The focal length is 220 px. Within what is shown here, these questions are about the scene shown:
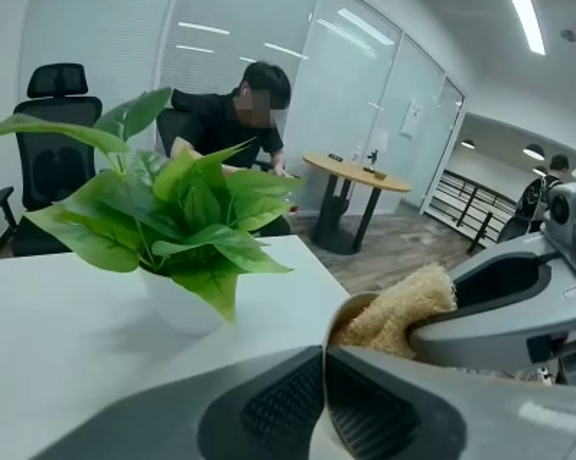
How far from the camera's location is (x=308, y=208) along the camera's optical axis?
2384mm

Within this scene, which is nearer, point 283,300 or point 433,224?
point 283,300

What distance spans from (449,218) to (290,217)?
9.341 feet

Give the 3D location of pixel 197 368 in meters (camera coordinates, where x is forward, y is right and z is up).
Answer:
(0.186, -0.092, -0.133)

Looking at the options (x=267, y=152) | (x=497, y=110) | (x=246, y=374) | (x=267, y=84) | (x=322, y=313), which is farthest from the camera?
(x=497, y=110)

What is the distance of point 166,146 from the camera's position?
45.73 inches

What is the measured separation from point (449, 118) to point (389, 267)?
2.781m

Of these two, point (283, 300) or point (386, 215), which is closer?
point (283, 300)

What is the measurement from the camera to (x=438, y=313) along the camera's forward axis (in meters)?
0.100

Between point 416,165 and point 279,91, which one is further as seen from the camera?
point 416,165

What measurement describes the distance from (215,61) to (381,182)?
1.533 meters

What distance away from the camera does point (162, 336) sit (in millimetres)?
207

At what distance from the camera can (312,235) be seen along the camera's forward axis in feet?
6.810

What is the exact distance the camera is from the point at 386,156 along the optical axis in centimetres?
250.9

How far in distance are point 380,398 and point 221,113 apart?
1.122 m

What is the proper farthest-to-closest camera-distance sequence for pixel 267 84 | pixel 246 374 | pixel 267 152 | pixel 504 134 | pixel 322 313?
pixel 504 134
pixel 267 152
pixel 267 84
pixel 322 313
pixel 246 374

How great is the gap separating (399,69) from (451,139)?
1.724m

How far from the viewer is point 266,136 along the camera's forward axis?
3.726 feet

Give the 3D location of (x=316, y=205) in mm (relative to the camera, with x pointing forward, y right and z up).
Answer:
(2420, 321, 278)

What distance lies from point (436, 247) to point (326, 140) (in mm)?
1914

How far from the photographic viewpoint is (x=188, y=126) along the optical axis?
869 mm

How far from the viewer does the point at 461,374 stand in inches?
1.99

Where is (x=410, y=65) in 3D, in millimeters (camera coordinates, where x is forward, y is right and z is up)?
(1974, 1375, 1982)
